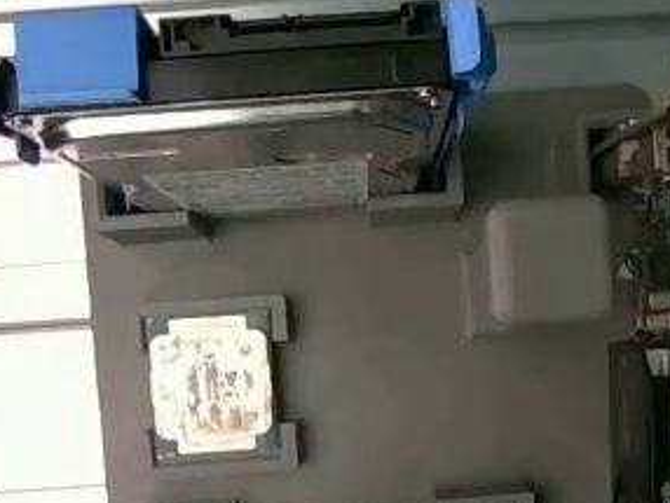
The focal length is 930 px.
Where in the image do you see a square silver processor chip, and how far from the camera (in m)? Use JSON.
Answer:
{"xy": [212, 389], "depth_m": 0.334}

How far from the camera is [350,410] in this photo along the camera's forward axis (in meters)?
0.343

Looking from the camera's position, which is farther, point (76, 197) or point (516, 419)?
point (76, 197)

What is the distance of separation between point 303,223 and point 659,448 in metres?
0.154

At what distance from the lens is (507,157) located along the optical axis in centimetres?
35.1

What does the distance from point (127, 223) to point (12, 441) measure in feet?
0.355

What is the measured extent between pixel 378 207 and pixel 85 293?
0.404ft

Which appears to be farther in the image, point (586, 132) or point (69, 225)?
point (69, 225)

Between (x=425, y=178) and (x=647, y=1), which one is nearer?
(x=425, y=178)

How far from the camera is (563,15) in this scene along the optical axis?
1.188 ft

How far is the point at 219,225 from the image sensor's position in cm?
35.2

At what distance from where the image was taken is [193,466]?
333 millimetres

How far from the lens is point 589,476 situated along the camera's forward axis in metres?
0.336

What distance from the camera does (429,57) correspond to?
0.679 feet

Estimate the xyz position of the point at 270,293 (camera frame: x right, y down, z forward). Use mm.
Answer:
(-24, 16, 349)

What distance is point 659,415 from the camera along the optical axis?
0.267 meters

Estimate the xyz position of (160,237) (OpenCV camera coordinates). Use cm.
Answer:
(-6.2, -0.4, 33.8)

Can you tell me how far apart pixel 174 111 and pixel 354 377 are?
0.526ft
